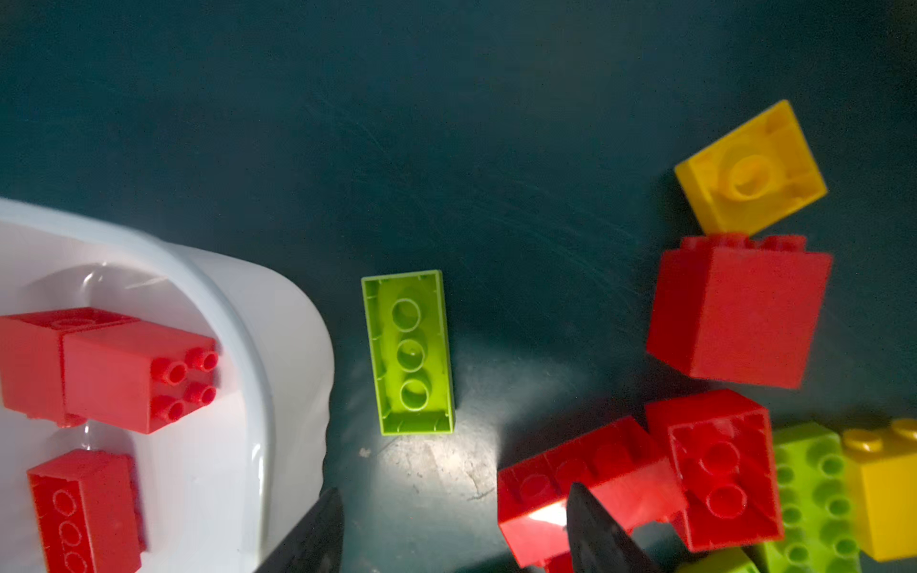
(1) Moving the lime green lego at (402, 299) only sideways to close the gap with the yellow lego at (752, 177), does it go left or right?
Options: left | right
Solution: right
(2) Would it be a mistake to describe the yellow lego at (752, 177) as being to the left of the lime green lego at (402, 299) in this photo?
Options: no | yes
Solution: yes
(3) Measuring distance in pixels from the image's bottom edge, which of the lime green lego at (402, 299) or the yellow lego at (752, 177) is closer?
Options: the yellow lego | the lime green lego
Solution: the lime green lego
